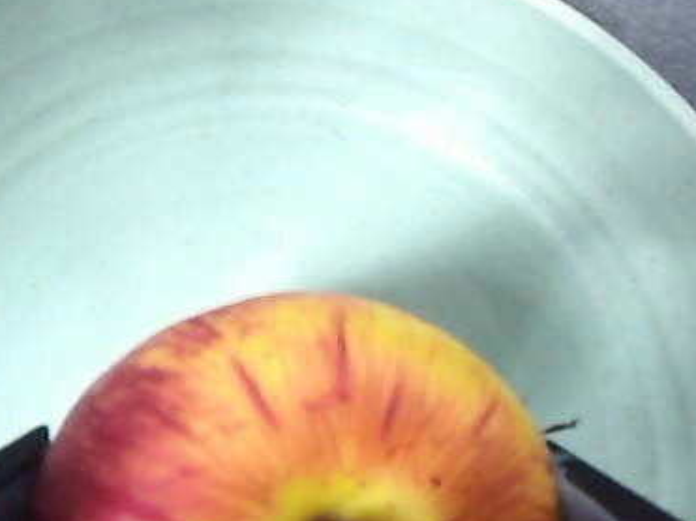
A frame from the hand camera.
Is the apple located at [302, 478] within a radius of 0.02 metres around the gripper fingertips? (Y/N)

N

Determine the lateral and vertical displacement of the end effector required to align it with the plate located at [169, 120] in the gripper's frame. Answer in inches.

left by 1.0 inches; up by 1.7 inches

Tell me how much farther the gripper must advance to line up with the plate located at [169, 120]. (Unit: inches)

2.3 inches

